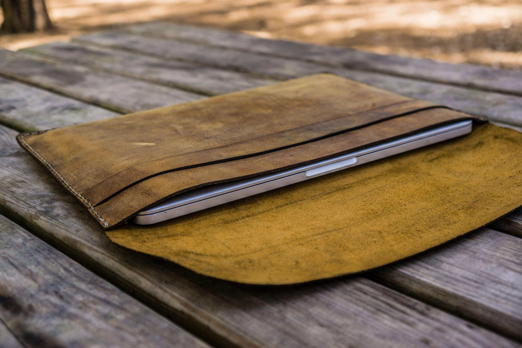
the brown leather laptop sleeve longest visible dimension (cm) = 36
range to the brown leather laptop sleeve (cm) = 58
